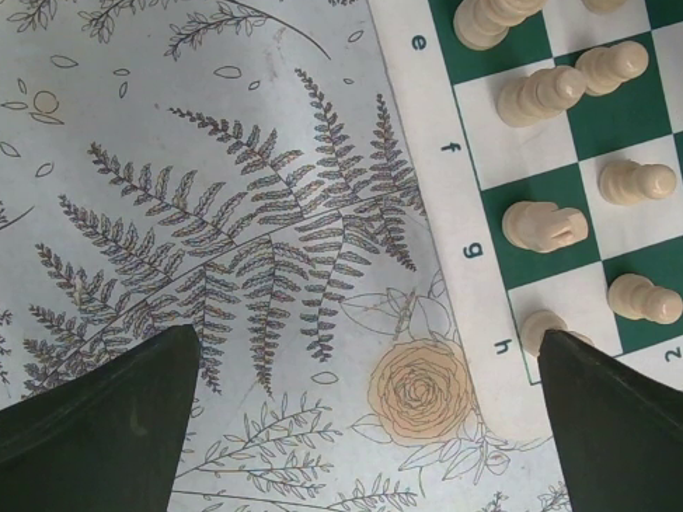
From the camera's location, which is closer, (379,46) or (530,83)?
(530,83)

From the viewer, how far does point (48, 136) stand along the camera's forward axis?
0.658ft

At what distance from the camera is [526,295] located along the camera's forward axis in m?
0.214

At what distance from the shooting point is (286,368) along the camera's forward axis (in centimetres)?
21.4

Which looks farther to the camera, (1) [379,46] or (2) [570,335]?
(1) [379,46]

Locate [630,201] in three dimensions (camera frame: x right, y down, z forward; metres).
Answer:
(0.099, -0.019, 0.201)

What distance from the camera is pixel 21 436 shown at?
0.273 feet

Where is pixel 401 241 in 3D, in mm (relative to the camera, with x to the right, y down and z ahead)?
(21, -5, 210)

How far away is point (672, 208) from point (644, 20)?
0.067 metres

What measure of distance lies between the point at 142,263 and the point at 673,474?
0.172m

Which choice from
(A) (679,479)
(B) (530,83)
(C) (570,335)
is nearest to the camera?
(A) (679,479)

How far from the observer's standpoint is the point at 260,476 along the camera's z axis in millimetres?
218

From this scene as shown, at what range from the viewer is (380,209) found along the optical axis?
0.209 m

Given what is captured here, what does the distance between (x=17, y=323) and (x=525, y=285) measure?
0.175 m

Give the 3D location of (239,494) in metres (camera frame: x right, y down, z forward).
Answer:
(-0.037, 0.086, 0.218)

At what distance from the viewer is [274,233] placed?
0.208m

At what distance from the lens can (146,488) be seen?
0.117 meters

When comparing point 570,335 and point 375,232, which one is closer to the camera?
point 570,335

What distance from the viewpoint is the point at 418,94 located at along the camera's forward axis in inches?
8.01

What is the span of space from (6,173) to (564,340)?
17.9cm

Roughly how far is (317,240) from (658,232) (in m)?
0.124

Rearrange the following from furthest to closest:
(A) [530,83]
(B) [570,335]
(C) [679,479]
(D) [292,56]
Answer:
(D) [292,56] → (A) [530,83] → (B) [570,335] → (C) [679,479]

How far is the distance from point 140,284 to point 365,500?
112 mm
